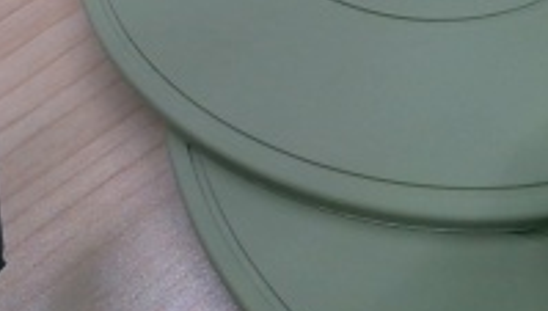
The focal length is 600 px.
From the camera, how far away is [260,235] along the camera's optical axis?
0.105 meters

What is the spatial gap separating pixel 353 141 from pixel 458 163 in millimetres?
18

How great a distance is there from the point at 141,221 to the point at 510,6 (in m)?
0.084

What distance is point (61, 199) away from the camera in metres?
0.121

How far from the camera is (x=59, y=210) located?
12.0 cm

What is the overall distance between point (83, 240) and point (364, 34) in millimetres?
69

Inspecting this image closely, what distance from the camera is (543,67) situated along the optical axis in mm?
114

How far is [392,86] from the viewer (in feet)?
0.369

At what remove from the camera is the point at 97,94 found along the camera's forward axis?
0.431 ft

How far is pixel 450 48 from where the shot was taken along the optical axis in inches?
4.55

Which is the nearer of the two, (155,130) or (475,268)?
(475,268)

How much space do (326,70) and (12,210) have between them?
2.74 inches

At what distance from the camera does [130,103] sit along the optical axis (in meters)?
0.130

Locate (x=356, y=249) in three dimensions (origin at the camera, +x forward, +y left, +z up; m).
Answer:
(0.103, -0.014, -0.015)

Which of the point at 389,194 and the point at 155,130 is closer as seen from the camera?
the point at 389,194

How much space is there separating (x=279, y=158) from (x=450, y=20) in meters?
0.044

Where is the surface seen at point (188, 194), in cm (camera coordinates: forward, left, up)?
(10.9, 1.6, -0.7)

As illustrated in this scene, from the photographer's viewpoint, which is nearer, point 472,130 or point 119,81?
point 472,130

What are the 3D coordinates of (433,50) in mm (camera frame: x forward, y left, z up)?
(115, -30, 20)

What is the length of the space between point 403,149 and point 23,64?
8.8 centimetres

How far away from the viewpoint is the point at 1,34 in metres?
0.139
